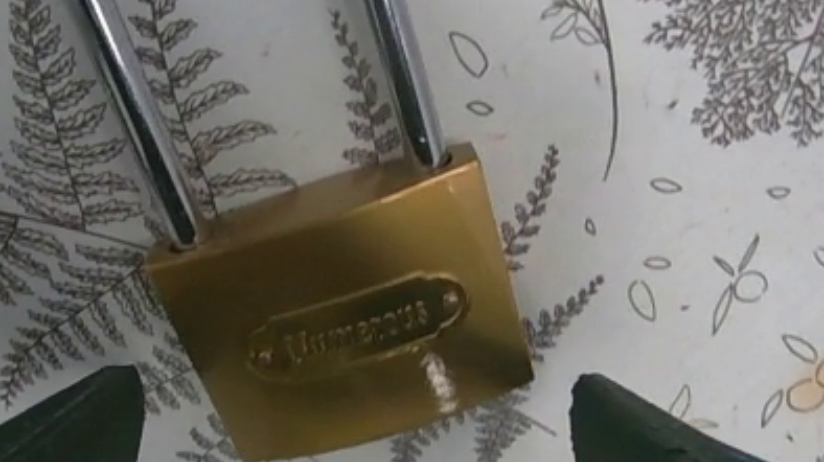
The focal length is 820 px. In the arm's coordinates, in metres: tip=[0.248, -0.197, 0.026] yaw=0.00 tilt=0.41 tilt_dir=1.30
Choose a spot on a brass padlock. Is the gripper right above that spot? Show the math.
Brass padlock: pixel (346, 312)
Where the gripper would land: (352, 393)
Offset right in the picture ≈ -0.002 m
Offset up in the picture ≈ 0.020 m
Picture right, in the arm's axes = (cos(yaw), sin(yaw)) = (cos(0.00), sin(0.00)) = (1.000, 0.000)
Picture up, in the arm's axes = (-sin(yaw), cos(yaw)) = (0.000, 1.000)
Move = offset right × picture right + offset up × picture up = -0.002 × (1.000, 0.000) + 0.020 × (0.000, 1.000) = (-0.002, 0.020) m
New position = tip + move = (0.248, -0.197) + (-0.002, 0.020) = (0.246, -0.177) m
Length of the move = √((-0.002)² + 0.020²) = 0.02010 m
Lined up (within 0.02 m)? 0.02010 ≥ 0.02, so no
